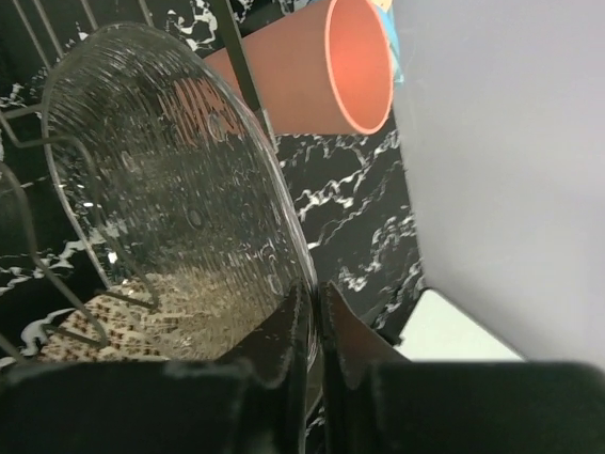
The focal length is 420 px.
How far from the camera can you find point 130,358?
23.0 centimetres

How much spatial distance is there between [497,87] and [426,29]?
0.12 meters

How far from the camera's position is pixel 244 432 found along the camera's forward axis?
0.04 meters

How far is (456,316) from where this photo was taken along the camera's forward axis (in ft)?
2.12

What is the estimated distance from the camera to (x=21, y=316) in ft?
0.73

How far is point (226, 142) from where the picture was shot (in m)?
0.16

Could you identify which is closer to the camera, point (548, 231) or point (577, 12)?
point (577, 12)

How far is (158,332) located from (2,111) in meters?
0.14

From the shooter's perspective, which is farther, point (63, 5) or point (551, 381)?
point (63, 5)

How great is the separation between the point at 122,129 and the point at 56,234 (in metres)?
0.09

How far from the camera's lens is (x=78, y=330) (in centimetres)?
22.6

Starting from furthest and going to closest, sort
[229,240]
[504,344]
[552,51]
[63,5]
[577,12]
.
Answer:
[504,344], [552,51], [577,12], [63,5], [229,240]

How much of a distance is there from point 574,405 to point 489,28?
57.2 cm

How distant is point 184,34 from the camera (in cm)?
30.6

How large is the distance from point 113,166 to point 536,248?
0.59 meters

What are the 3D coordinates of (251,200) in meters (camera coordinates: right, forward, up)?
(-0.019, 0.159, 0.010)

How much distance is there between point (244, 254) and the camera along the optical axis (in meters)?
0.17

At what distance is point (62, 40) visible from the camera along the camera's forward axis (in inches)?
9.39

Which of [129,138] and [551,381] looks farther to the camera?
[129,138]

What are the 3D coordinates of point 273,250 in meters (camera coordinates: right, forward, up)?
(-0.011, 0.159, -0.009)

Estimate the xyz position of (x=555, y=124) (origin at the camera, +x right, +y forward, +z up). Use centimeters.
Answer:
(31.6, 50.6, 12.8)

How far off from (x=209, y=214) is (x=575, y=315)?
640 mm

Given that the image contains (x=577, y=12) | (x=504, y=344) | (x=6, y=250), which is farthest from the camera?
(x=504, y=344)
